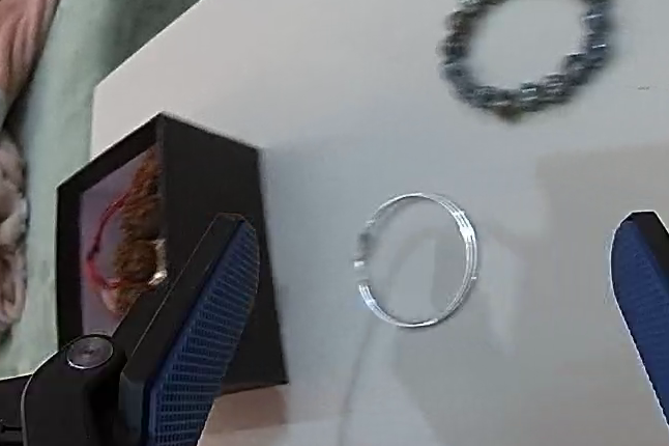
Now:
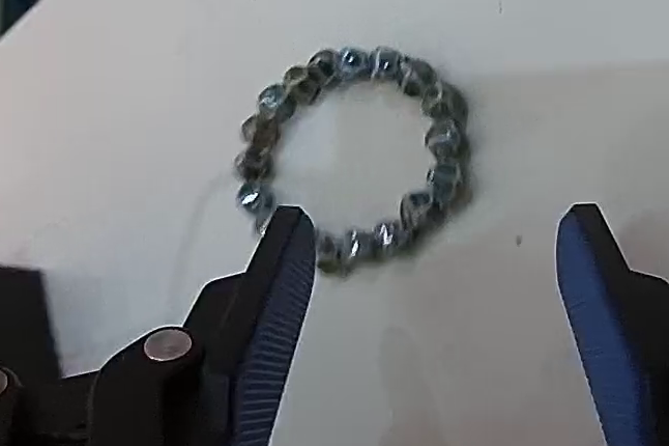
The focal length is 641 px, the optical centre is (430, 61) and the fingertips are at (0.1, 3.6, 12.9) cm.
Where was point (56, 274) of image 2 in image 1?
[270, 151]
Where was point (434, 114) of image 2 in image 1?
[588, 2]
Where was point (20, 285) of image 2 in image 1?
[241, 157]
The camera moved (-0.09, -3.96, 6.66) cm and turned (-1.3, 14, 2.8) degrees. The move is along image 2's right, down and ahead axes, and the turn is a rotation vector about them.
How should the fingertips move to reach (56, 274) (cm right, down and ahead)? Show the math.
Match in image 1: (270, 151)
Lens distortion: too large to triangulate
Depth ≈ 19.9 cm
Right of the camera ≈ -13.9 cm
Down from the camera ≈ 7.9 cm
Offset = (right, down, depth) - fingertips = (-13.9, 7.9, 19.9) - (0.1, 3.6, 12.9) = (-14.0, 4.3, 7.0) cm
Would closing now pinch that exact spot? no
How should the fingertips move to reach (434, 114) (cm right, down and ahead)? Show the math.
Match in image 1: (588, 2)
Lens distortion: small
Without the rotation = (588, 2) rotated by (1.3, -14, -2.8) degrees = (425, -15)
Parallax in y = -15 - 114 = -129 px
Pixels from centre = -15 - 61 = -76 px
Depth = (focal length * move down - pixels from centre * move ahead) / parallax = (641 * (-3.96) - (-76) * 6.66) / (-129) = (-2538.36 - (-506.16)) / (-129) = -2032.2 / (-129) = 15.8 cm
Right of the camera = (x - centre x) * depth / focal length = (434 - 430) * 15.8 / 641 = 0.1 cm
Down from the camera = (y - centre y) * depth / focal length = (114 - 61) * 15.8 / 641 = 1.3 cm
Offset = (right, down, depth) - fingertips = (0.1, 1.3, 15.8) - (0.1, 3.6, 12.9) = (0.0, -2.3, 2.9) cm
Would closing now pinch that exact spot? no
